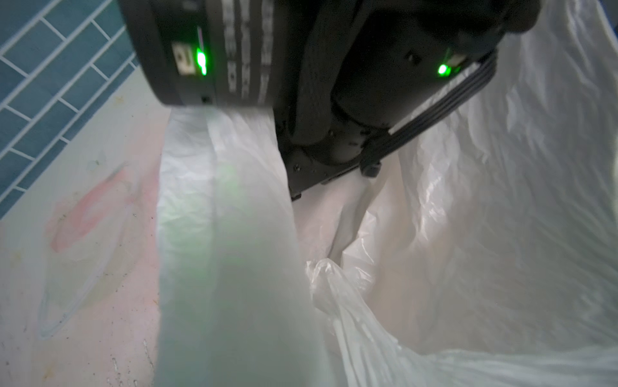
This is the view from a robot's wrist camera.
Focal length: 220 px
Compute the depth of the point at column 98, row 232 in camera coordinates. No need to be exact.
35 cm
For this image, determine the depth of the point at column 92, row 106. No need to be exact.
48 cm
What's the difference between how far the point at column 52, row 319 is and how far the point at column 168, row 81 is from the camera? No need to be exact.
25 cm
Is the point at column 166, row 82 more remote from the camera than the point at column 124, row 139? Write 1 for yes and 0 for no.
0
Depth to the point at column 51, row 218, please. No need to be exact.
39 cm
